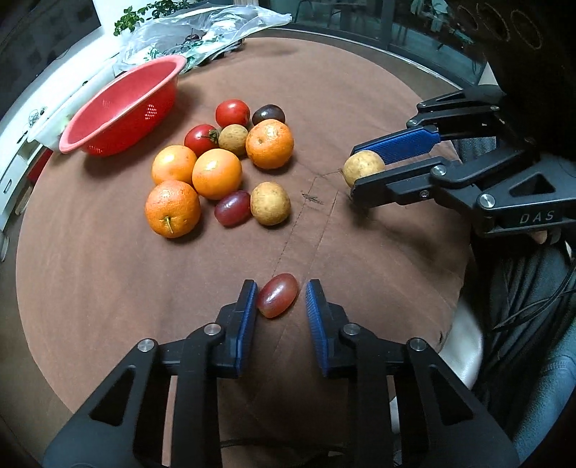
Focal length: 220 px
If a fog effect that thickens with distance were added to this image, which of the lone red grape at (x=277, y=300) or the dark plum would look more washed out? the dark plum
Suppose you tipped the photo onto its side so its top edge faced right. Which of the dark plum or the lone red grape at (x=277, y=300) would sit nearer the left edge? the lone red grape
If you crop this photo from the bottom edge upward, is the lone red grape at (x=277, y=300) the last of the two to be cut away, compared with the dark plum? no
If a background remover erased everything farther away than the nearer of the lone red grape at (x=277, y=300) and the dark plum, would the lone red grape at (x=277, y=300) be erased? no
